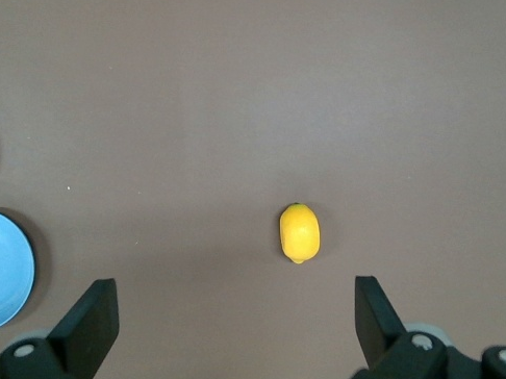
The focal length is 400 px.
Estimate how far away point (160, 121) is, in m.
0.67
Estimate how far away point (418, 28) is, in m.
0.67
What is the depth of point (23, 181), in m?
0.67
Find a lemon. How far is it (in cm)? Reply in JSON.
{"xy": [298, 224], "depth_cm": 61.2}
